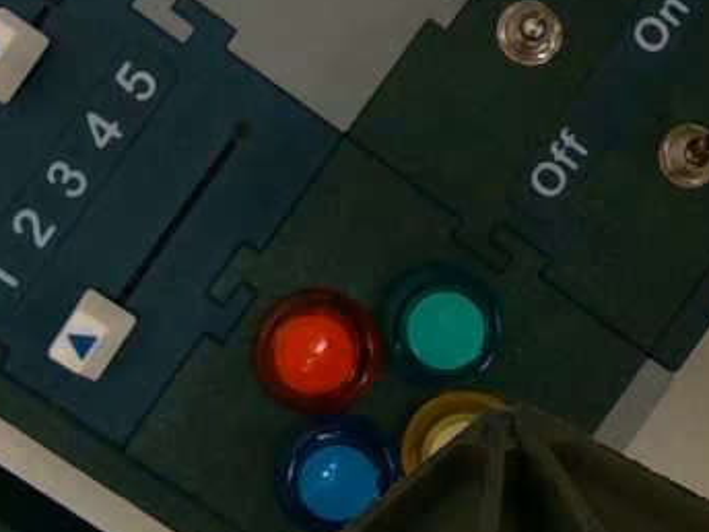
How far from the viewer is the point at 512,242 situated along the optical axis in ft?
0.76

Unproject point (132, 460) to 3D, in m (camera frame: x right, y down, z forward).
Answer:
(-0.056, 0.050, 0.234)

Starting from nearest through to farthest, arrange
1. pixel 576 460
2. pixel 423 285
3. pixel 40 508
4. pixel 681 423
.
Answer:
pixel 576 460 < pixel 423 285 < pixel 40 508 < pixel 681 423

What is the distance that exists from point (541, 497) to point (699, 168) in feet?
0.47

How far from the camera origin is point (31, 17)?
0.763 ft

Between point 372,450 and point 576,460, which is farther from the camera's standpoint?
point 372,450

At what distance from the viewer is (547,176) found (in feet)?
0.76

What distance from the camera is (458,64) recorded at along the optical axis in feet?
0.76

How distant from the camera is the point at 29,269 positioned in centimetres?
23.3

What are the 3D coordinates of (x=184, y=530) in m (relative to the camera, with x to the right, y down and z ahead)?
(-0.043, 0.069, 0.235)

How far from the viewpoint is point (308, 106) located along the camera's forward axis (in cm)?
23.2

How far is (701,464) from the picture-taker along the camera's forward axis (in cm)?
31.4

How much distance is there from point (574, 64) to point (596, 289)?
0.06 m

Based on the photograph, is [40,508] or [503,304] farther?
[40,508]

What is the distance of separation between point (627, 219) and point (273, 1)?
107 mm

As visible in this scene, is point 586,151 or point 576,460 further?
point 586,151

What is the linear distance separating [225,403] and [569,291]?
0.307 feet

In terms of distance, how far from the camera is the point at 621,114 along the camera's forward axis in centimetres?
23.0

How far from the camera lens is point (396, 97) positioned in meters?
0.23

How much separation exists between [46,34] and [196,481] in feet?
0.39

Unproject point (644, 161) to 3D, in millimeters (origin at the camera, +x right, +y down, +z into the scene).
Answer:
(77, -28, 230)

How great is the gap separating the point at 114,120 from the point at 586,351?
0.441 feet

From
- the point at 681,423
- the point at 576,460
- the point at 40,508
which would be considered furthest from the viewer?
the point at 681,423
